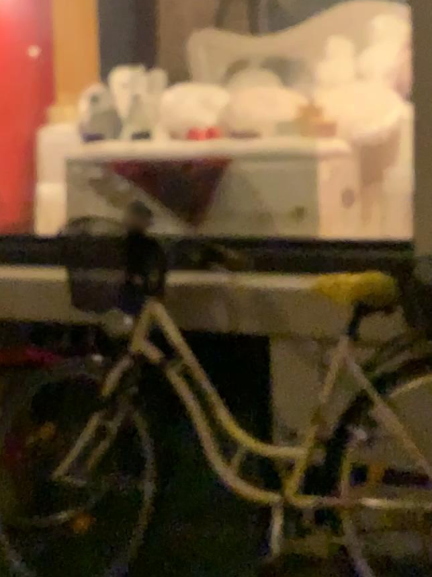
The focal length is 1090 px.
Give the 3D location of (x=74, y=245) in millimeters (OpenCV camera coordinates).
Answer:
(-430, -128, 3300)

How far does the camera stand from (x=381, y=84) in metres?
3.36

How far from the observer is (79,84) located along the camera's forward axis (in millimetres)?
4197

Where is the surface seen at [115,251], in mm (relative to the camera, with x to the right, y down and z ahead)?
(-309, -114, 3325)

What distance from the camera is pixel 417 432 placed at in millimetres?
3084

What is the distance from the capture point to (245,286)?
3.31 meters

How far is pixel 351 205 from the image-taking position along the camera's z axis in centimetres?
348

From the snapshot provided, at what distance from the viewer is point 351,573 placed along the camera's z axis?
3025 millimetres

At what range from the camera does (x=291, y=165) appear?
3553 mm

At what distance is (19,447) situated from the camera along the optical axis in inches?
141

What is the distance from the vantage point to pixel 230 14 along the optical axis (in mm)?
3509
